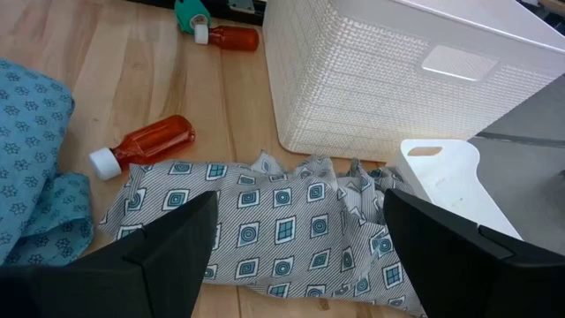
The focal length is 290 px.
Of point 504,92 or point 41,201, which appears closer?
point 41,201

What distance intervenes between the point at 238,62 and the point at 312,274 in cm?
37.0

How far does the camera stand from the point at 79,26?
1.380 feet

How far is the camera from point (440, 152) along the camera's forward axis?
1.286 ft

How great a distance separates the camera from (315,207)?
9.61 inches

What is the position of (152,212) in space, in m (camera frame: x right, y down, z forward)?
(-0.095, 0.040, 0.211)

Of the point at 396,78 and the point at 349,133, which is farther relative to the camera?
the point at 349,133

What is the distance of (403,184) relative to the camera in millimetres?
314

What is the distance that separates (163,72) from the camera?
41.3cm

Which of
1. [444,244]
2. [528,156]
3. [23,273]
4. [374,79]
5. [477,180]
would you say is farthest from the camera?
[528,156]

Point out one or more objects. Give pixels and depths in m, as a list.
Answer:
- grey cloth (266, 230): 0.225 m

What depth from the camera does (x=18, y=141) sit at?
22.9 centimetres

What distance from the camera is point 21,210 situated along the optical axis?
0.706 feet

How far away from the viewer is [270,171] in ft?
1.018

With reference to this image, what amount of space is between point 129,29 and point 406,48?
416 millimetres

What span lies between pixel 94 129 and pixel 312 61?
253mm

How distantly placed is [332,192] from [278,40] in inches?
10.63

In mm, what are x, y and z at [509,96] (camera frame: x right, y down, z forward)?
(266, -71, 331)
